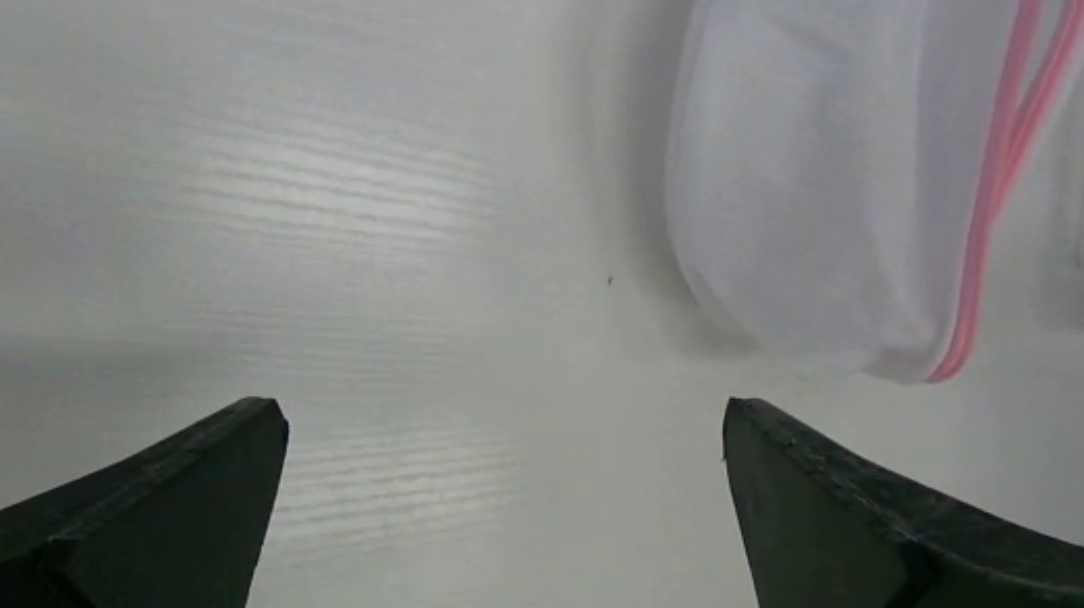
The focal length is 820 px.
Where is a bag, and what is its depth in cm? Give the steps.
Position in the image: (871, 75)
Opposite edges: (685, 48), (1016, 177)
Span in the image = √((1016 − 685)² + (177 − 48)²) = 355 px
Physical span ≈ 11.7 cm
Distance = focal length × physical span ÷ span in the image = 820 × 11.7 ÷ 355 = 27.0 cm
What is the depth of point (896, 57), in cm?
25.6
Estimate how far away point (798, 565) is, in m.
0.112
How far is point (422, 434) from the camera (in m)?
0.264
